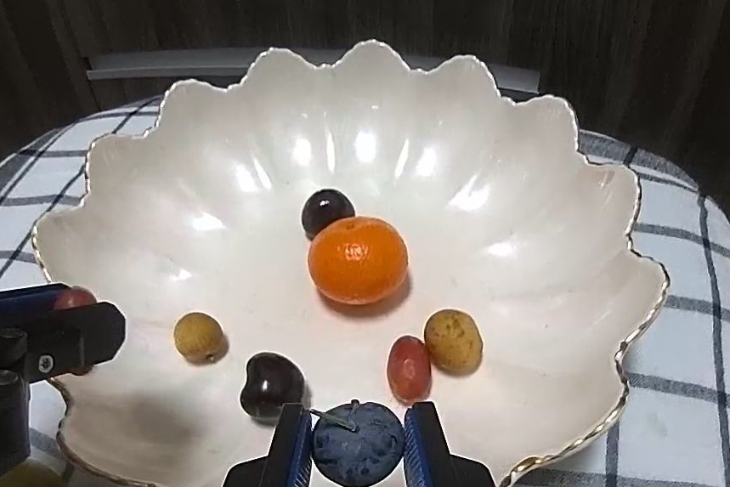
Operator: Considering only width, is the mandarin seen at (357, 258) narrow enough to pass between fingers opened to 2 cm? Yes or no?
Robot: no
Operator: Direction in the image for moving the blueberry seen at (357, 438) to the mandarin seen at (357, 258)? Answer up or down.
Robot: up
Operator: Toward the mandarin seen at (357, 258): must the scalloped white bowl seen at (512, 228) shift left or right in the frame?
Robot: left
